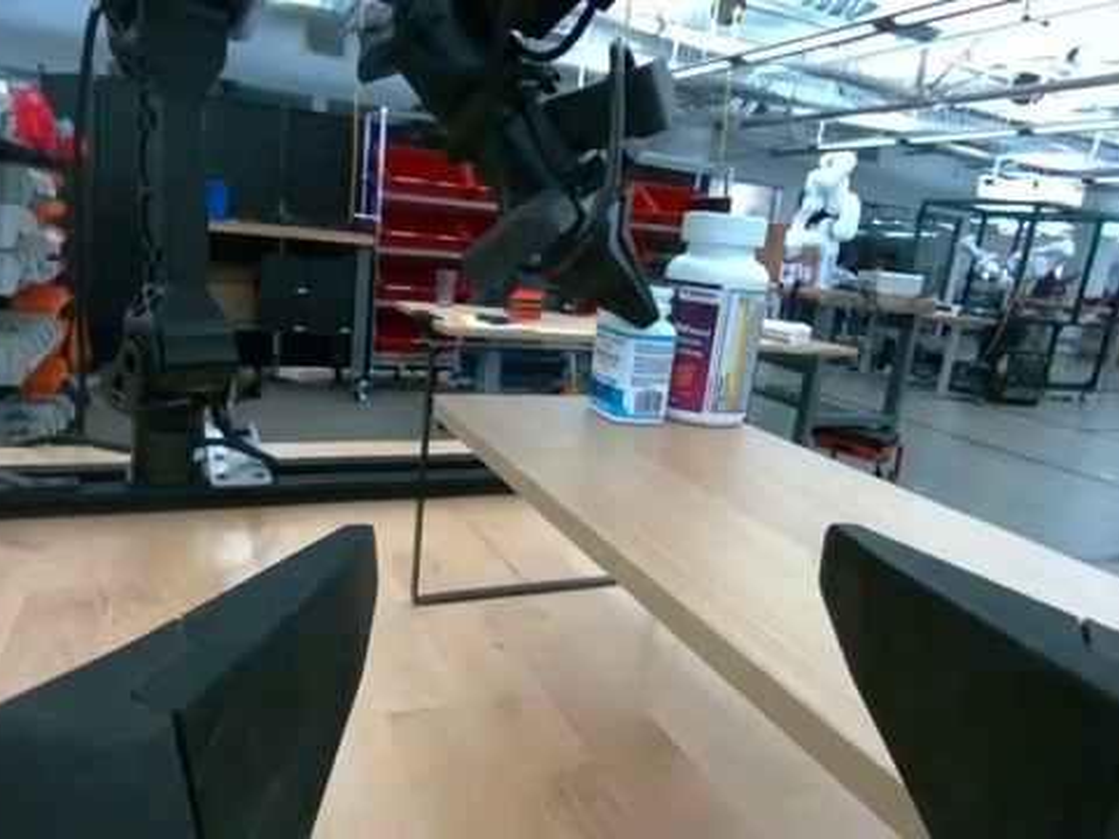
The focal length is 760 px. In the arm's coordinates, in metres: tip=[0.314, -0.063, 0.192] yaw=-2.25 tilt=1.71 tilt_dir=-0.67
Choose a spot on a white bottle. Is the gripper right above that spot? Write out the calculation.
White bottle: at (632, 350)
Going straight down, the gripper lands: below the image
Gap right in the image ≈ 0.053 m
Gap up in the image ≈ 0.332 m
Image right, in the arm's axes = (cos(yaw), sin(yaw)) = (cos(-2.25), sin(-2.25)) = (-0.628, -0.778)
Image up, in the arm's axes = (-sin(yaw), cos(yaw)) = (0.778, -0.628)
Move = gap right × image right + gap up × image up = 0.053 × (-0.628, -0.778) + 0.332 × (0.778, -0.628) = (0.225, -0.250) m
Target = tip + move = (0.314, -0.063) + (0.225, -0.250) = (0.539, -0.313) m
Length of the move = √(0.225² + (-0.250)²) = 0.336 m
Lined up (within 0.02 m)? 0.336 ≥ 0.02, so no
